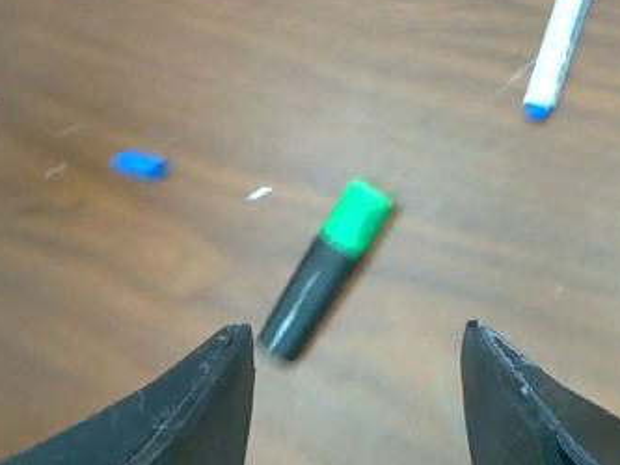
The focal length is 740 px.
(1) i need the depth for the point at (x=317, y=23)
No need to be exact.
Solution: 43 cm
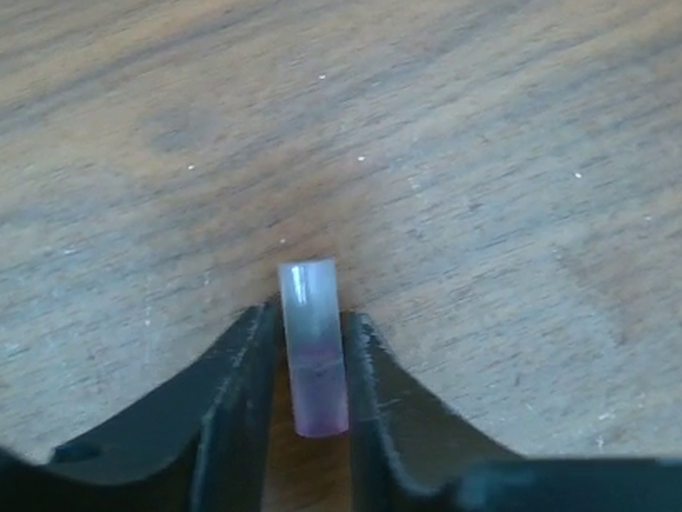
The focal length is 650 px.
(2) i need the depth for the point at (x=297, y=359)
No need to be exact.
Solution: 14 cm
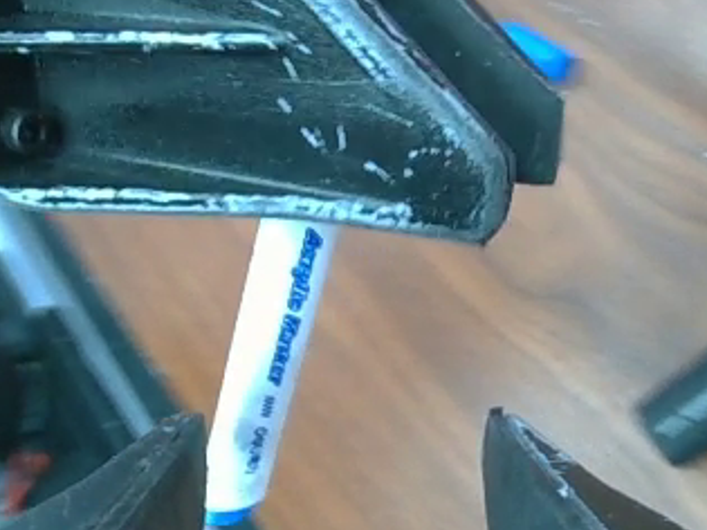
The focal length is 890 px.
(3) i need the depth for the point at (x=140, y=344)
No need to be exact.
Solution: 43 cm
